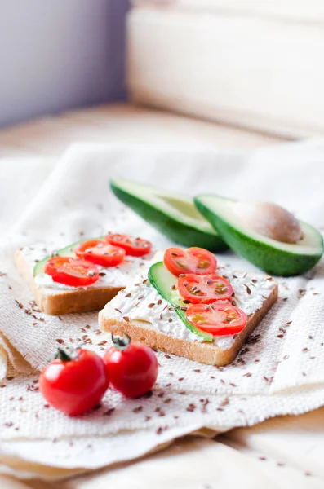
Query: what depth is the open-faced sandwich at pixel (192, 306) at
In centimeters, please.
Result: The open-faced sandwich at pixel (192, 306) sits about 61 centimeters away.
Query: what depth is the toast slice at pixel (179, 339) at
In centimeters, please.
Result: The toast slice at pixel (179, 339) sits about 61 centimeters away.
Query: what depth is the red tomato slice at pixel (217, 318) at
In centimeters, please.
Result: The red tomato slice at pixel (217, 318) sits about 61 centimeters away.
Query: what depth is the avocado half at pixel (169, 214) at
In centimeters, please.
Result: The avocado half at pixel (169, 214) sits about 74 centimeters away.
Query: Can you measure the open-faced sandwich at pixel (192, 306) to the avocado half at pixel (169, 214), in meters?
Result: I'd say 0.14 meters.
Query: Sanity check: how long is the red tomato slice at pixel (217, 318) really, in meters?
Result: around 0.04 meters
